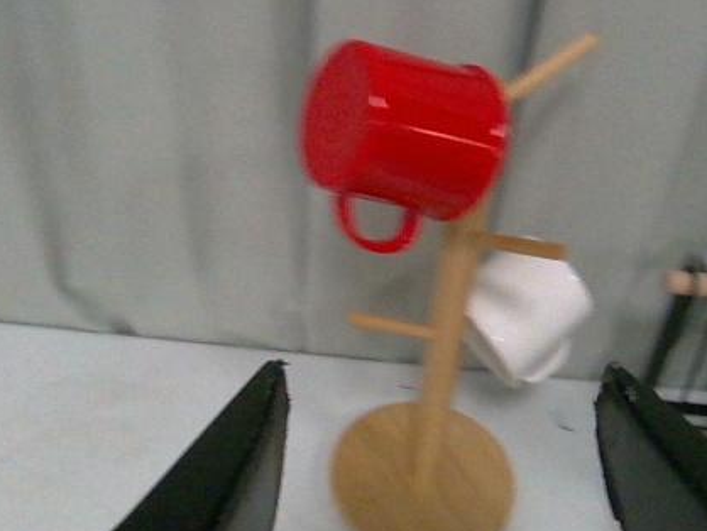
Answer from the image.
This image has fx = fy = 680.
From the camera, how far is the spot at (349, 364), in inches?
22.5 inches

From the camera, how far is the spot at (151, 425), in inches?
20.3 inches

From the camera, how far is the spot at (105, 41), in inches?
15.2 inches

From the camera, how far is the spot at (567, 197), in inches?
16.7 inches

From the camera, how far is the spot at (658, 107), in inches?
15.0 inches

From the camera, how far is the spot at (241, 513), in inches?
3.1 inches

